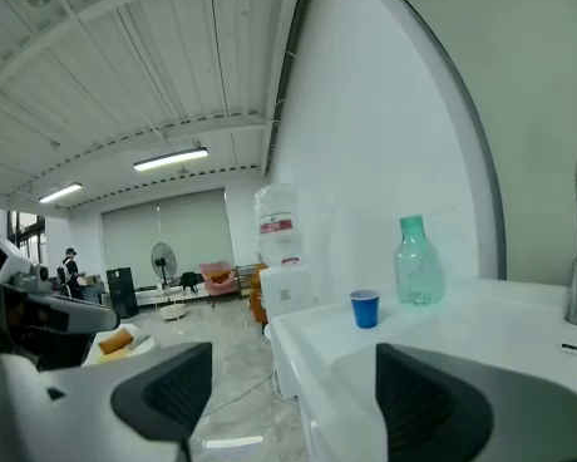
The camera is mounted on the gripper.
Prompt: Can the camera see the translucent green plastic bottle right now?
Response: yes

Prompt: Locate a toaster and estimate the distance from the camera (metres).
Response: This image doesn't seem to have a toaster in it.

